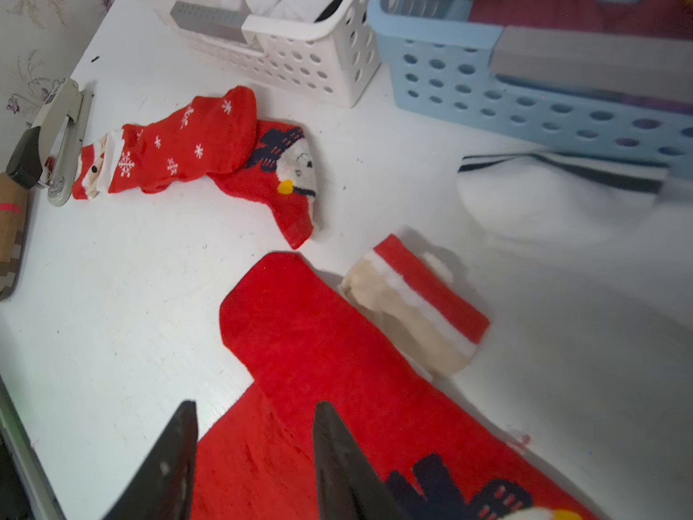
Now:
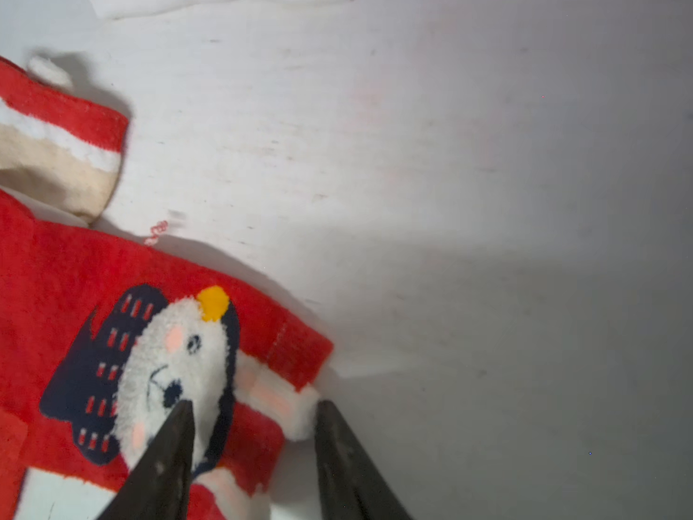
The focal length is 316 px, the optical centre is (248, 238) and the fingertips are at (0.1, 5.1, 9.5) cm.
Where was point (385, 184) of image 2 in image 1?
out of view
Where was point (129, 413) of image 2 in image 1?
out of view
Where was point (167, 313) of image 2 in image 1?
[527, 512]
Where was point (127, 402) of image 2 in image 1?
out of view
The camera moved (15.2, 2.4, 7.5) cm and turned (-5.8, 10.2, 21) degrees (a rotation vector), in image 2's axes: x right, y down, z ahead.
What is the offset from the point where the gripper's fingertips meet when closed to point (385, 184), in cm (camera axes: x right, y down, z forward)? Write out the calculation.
Same point in image 1: out of view, so can't triangulate
Depth by eye: about 9.3 cm
Right of the camera = (x - centre x) * depth / focal length = (385 - 248) * 9.3 / 316 = 4.0 cm
Down from the camera = (y - centre y) * depth / focal length = (184 - 238) * 9.3 / 316 = -1.6 cm
Offset = (right, down, depth) - fingertips = (4.0, -1.6, 9.3) - (0.1, 5.1, 9.5) = (3.9, -6.7, -0.2) cm
Is that point where the fingertips would close? no
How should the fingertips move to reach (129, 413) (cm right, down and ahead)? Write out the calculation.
Same point in image 1: out of view, so can't triangulate
Depth by eye: about 10.7 cm
Right of the camera: about -4.1 cm
Down from the camera: about 5.5 cm
Offset = (right, down, depth) - fingertips = (-4.1, 5.5, 10.7) - (0.1, 5.1, 9.5) = (-4.2, 0.4, 1.2) cm
Is that point where the fingertips would close? maybe
